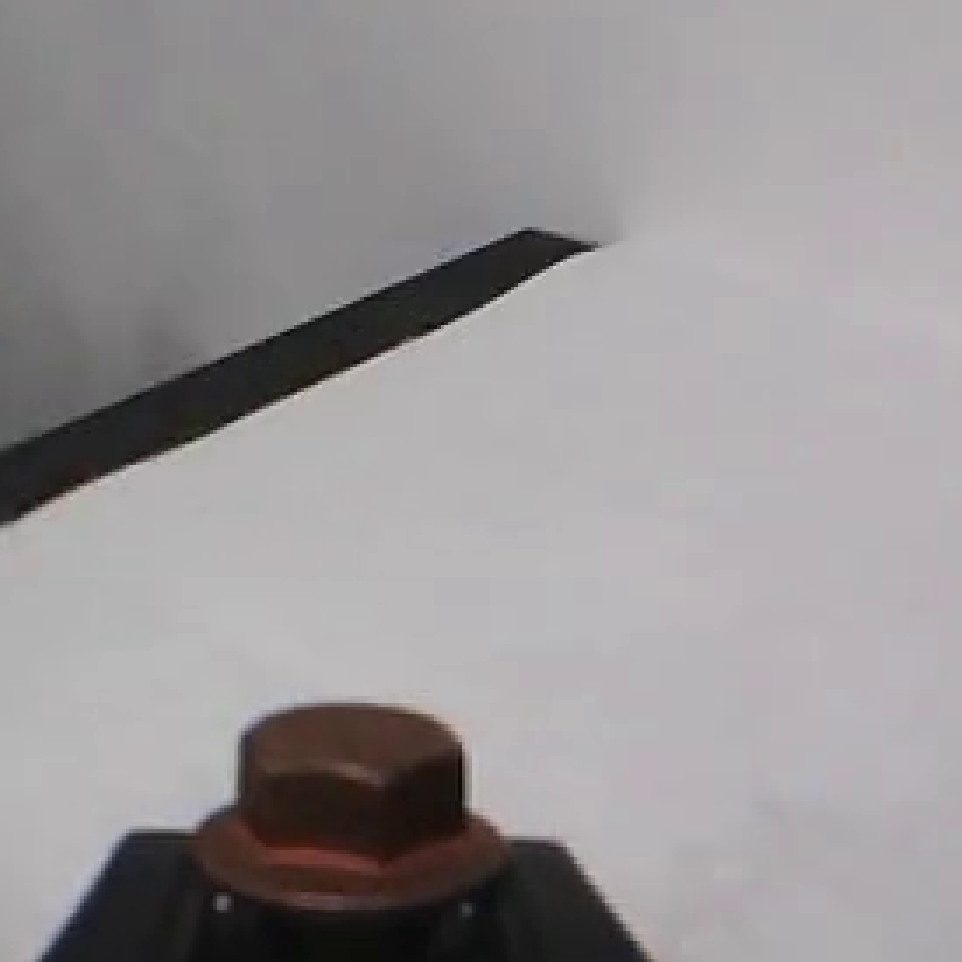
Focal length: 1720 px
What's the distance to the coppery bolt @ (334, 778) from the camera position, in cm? 10.7 centimetres.
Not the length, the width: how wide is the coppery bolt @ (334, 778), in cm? 1.5 centimetres.
